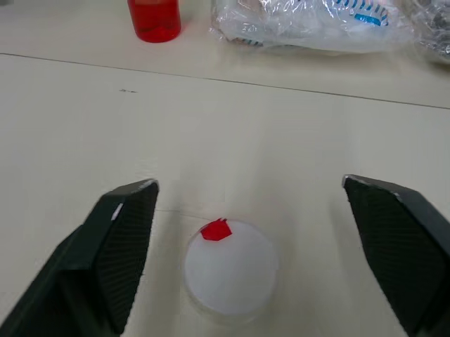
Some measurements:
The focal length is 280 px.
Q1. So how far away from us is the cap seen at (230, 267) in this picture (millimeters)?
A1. 108 millimeters

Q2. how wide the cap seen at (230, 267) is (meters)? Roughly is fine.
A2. 0.04 meters

